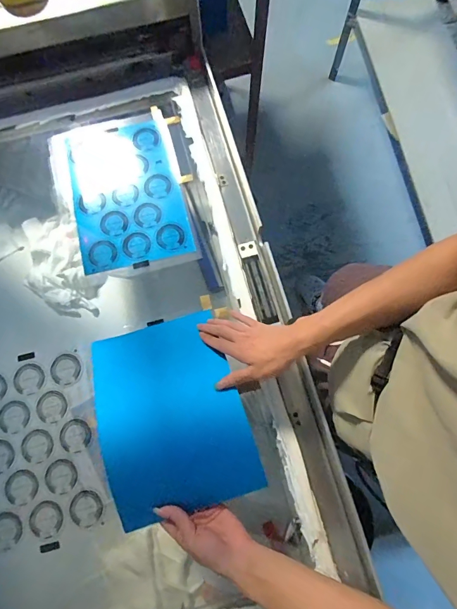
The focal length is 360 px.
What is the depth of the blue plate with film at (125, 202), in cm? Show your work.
Endpoints: (102, 122), (139, 272)
Actual size ≈ 30.5 cm
Apparent size = √((139 − 102)² + (272 − 122)²) = 154 px
Depth = focal length × actual size / apparent size = 360 × 30.5 / 154 = 71.3 cm
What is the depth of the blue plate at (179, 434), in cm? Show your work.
Endpoints: (144, 327), (200, 510)
Actual size ≈ 30.8 cm
Apparent size = √((200 − 144)² + (510 − 327)²) = 191 px
Depth = focal length × actual size / apparent size = 360 × 30.8 / 191 = 58.1 cm
